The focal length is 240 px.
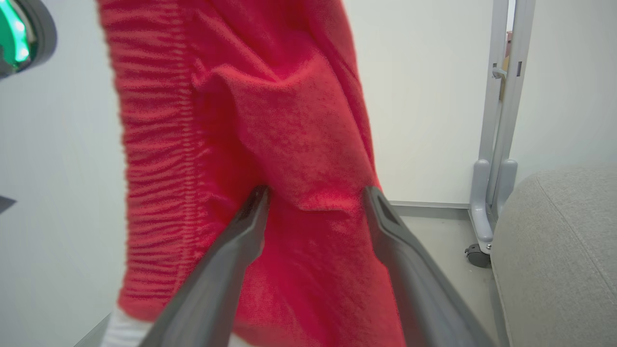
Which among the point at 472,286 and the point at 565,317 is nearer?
the point at 565,317

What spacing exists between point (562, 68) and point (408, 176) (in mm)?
453

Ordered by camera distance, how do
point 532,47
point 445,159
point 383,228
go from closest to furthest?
point 383,228
point 532,47
point 445,159

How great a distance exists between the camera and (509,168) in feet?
2.12

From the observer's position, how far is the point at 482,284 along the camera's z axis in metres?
0.58

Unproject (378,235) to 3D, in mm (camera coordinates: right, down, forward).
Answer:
(26, 23, 87)

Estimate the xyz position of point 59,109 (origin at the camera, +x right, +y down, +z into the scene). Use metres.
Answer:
(-0.584, -0.150, 0.526)

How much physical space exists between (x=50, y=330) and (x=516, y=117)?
127.8 cm

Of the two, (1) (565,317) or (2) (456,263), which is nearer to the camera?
(1) (565,317)

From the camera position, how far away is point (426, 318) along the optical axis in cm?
5.7

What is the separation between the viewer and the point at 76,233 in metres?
0.57

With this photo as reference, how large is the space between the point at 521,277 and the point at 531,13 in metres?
0.57

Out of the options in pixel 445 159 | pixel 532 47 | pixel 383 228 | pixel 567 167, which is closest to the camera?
pixel 383 228

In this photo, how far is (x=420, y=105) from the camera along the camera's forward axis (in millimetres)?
674

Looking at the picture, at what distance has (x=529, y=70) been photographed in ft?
1.80

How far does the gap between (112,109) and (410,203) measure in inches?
37.68

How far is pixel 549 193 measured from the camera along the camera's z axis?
367 millimetres

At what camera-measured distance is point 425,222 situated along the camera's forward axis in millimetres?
819

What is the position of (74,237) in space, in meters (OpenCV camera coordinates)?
(-0.581, 0.161, 0.564)

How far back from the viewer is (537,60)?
20.93 inches

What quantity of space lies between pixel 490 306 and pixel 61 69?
3.728ft

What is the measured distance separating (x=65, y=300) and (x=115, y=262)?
0.423 ft

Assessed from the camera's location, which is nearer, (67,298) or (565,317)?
(565,317)
